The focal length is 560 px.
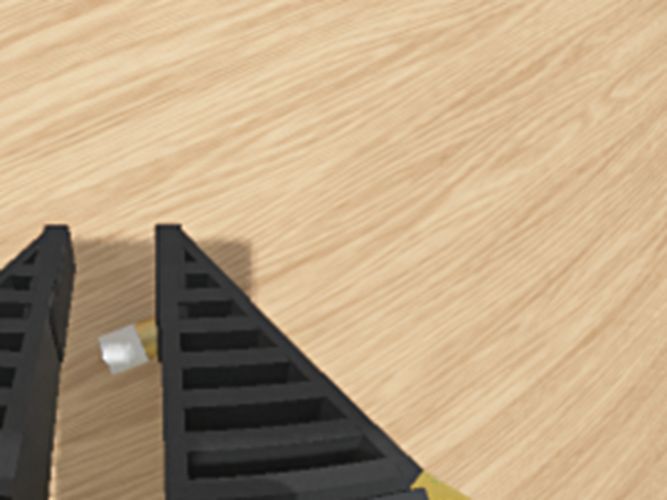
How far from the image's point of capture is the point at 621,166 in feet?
0.946

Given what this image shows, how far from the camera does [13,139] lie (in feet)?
0.579

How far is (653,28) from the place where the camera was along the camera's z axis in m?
0.310

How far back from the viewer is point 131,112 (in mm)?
193

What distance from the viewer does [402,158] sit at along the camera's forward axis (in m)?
0.234

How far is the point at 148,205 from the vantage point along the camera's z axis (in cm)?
19.6

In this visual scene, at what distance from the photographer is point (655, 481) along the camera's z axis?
30.8 centimetres

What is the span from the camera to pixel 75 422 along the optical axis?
0.611ft

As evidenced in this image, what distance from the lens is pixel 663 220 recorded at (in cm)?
30.3
